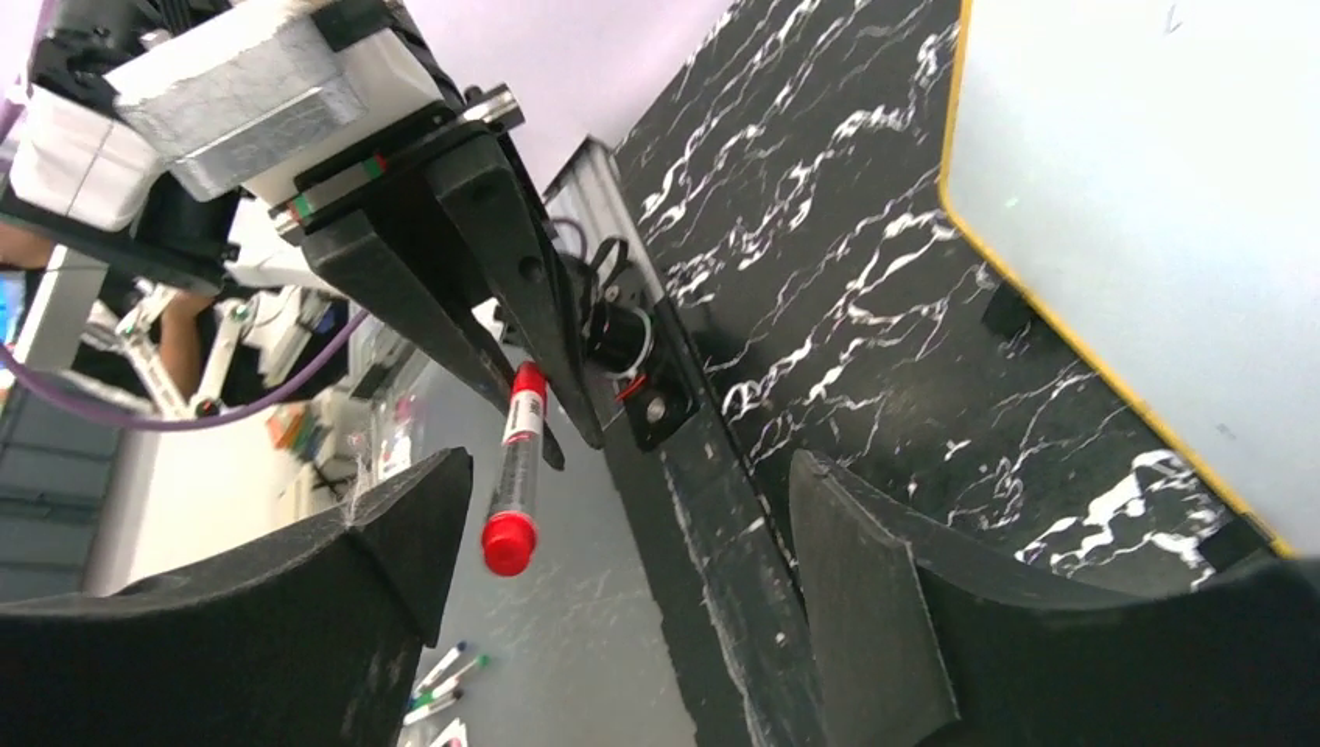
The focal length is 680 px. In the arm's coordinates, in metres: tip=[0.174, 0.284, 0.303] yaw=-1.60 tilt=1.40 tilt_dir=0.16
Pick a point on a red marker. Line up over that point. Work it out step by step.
Red marker: pixel (511, 528)
Going straight down, the gripper lands at: (1059, 587)
Error right in the image ≈ 0.001 m
Error up in the image ≈ -0.019 m (measured parallel to the ground, though from here the point appears above the landing spot)
Image right, in the arm's axes = (cos(yaw), sin(yaw)) = (cos(-1.60), sin(-1.60)) = (-0.029, -1.000)
Image up, in the arm's axes = (-sin(yaw), cos(yaw)) = (1.000, -0.029)
Move = error right × image right + error up × image up = 0.001 × (-0.029, -1.000) + (-0.019) × (1.000, -0.029) = (-0.019, 0.000) m
Target = tip + move = (0.174, 0.284) + (-0.019, 0.000) = (0.155, 0.284) m
Distance to move = √((-0.019)² + 0.000²) = 0.019 m
Lined up before the move (within 0.02 m)? 0.019 < 0.02, so yes
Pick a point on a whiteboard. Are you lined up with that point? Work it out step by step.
Whiteboard: pixel (1129, 187)
Going straight down, the gripper lands at: (1059, 587)
Error right in the image ≈ 0.091 m
Error up in the image ≈ 0.136 m
Image right, in the arm's axes = (cos(yaw), sin(yaw)) = (cos(-1.60), sin(-1.60)) = (-0.029, -1.000)
Image up, in the arm's axes = (-sin(yaw), cos(yaw)) = (1.000, -0.029)
Move = error right × image right + error up × image up = 0.091 × (-0.029, -1.000) + 0.136 × (1.000, -0.029) = (0.133, -0.095) m
Target = tip + move = (0.174, 0.284) + (0.133, -0.095) = (0.307, 0.189) m
Distance to move = √(0.133² + (-0.095)²) = 0.163 m
Lined up (within 0.02 m)? 0.163 ≥ 0.02, so no
